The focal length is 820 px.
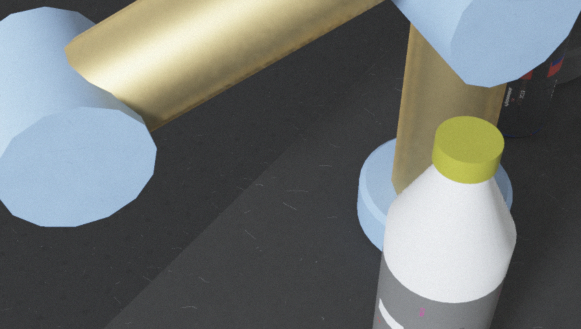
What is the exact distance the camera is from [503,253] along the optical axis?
0.386 metres

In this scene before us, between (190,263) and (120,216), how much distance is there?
1.045 meters

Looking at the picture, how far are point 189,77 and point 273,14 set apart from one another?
0.052m

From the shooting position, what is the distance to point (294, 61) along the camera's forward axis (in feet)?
6.226

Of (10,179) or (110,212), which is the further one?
(110,212)

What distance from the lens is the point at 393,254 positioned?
15.68 inches

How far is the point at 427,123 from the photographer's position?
490 millimetres

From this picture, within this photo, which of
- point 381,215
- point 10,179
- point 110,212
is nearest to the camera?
point 10,179

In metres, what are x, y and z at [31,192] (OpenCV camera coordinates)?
(-0.128, 0.014, 0.403)

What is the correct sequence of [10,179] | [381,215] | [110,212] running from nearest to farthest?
[10,179], [110,212], [381,215]

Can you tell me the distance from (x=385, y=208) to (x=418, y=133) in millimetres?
67

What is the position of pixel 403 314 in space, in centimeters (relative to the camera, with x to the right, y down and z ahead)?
(5.8, 7.7, 41.8)

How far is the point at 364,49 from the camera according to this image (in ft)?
6.328

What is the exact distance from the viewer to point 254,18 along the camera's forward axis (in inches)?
15.29

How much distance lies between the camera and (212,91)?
41.3cm

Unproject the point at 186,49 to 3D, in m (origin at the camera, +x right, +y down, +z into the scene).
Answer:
(-0.050, -0.055, 0.393)

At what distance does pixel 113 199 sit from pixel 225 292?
140 millimetres

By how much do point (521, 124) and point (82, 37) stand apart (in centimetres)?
35.7

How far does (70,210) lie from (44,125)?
6.0cm

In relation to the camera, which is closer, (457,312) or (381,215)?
(457,312)

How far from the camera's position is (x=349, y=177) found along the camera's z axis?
2.015 feet

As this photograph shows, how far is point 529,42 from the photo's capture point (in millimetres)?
433
